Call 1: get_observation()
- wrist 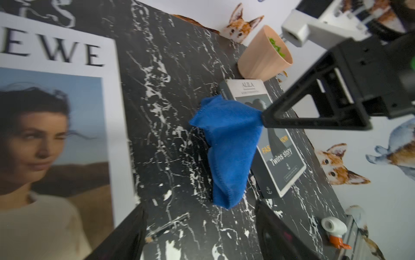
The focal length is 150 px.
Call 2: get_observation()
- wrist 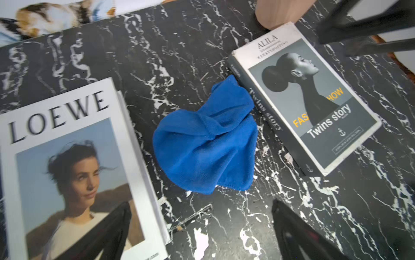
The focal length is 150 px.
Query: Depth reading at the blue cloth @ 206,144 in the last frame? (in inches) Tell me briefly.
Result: Looks like 9.5 inches.
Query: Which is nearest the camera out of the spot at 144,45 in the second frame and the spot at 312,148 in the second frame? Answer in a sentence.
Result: The closer one is the spot at 312,148 in the second frame.
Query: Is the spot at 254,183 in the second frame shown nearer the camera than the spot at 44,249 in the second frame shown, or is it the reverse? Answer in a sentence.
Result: It looks like the spot at 44,249 in the second frame shown is nearer.
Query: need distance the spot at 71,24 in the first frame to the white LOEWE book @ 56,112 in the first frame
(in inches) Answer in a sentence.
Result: That's roughly 5.7 inches.
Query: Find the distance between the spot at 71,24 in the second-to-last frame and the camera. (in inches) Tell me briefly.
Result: Close to 8.8 inches.
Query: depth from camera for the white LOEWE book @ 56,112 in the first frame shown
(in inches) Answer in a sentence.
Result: It's about 6.8 inches away.
